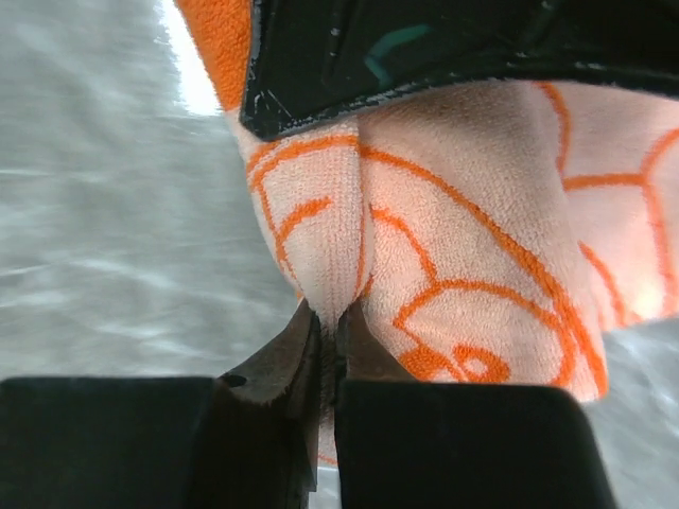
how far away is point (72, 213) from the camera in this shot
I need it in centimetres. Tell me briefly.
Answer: Point (72, 213) sits 16.9 centimetres from the camera.
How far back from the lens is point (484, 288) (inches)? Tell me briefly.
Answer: From where the picture was taken, point (484, 288) is about 5.6 inches away.
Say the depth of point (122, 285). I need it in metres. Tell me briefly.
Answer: In camera coordinates, point (122, 285) has a depth of 0.178 metres.
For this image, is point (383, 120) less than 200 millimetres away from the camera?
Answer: yes
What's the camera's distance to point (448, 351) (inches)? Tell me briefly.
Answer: The camera is separated from point (448, 351) by 5.7 inches.
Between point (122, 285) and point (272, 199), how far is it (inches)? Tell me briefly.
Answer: As the crow flies, point (272, 199) to point (122, 285) is 3.7 inches.
